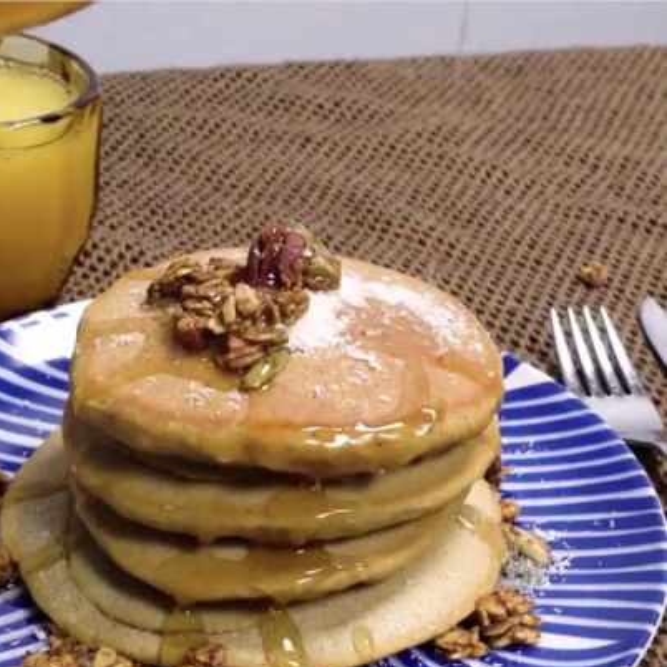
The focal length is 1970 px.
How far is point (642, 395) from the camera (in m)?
0.645
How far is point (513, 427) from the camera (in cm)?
61.4
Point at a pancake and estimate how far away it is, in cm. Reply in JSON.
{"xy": [274, 628], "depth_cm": 51.4}
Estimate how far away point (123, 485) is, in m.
0.508
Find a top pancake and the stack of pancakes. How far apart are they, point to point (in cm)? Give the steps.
Top pancake: pixel (324, 395), depth ~ 49.8 cm
Stack of pancakes: pixel (269, 483), depth ~ 50.2 cm
Gap in the image plane ~ 2.6 cm
Depth gap = 50.2 - 49.8 = 0.4 cm
Straight-line distance = sqrt(gap in the image plane**2 + depth gap**2) = sqrt(2.6**2 + 0.4**2) = 2.6 cm
